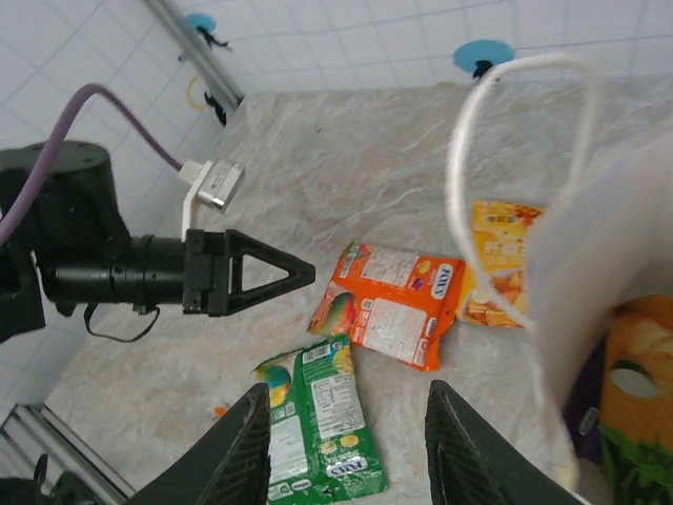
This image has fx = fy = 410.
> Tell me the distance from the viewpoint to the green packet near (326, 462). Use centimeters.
Roughly 41.6 cm.
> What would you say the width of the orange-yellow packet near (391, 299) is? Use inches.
About 6.2 in across.
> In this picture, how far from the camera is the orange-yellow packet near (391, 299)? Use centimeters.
The orange-yellow packet near (391, 299) sits about 47.1 cm away.
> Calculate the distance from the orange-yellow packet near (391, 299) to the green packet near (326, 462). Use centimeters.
roughly 18.4 cm
